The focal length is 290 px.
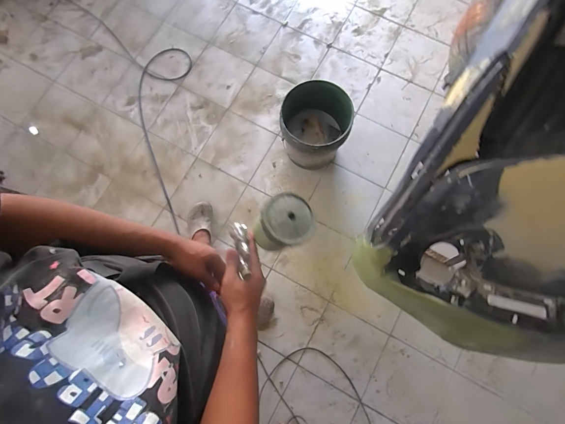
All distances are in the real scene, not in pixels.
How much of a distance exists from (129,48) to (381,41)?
136.8 cm

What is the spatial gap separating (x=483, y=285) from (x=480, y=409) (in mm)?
1036

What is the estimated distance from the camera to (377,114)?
150.7 centimetres

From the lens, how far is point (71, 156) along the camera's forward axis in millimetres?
1507

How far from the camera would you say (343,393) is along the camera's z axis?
1.24 m

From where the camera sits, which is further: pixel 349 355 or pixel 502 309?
pixel 349 355

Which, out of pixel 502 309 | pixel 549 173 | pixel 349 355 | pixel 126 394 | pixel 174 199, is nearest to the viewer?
pixel 126 394

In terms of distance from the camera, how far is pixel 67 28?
1.60 metres

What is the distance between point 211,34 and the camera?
5.205 feet

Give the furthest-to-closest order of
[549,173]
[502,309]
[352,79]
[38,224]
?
1. [352,79]
2. [502,309]
3. [549,173]
4. [38,224]

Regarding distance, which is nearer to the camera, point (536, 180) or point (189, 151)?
point (536, 180)

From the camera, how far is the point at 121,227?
1.427ft

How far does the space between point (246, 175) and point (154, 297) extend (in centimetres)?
112.4

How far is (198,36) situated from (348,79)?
84.2cm

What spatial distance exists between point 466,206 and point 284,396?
1122 mm

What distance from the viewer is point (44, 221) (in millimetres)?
364

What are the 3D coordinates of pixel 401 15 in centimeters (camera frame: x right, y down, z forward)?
(67.9, -112.3, 167.2)

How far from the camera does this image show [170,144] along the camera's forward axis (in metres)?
1.47

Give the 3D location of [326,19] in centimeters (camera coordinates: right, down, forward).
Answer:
(24.7, -108.0, 165.0)

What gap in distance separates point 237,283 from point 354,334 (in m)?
0.98

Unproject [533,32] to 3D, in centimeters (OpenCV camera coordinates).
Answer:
(34.2, -24.4, 39.9)

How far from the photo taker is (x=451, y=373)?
1245 millimetres
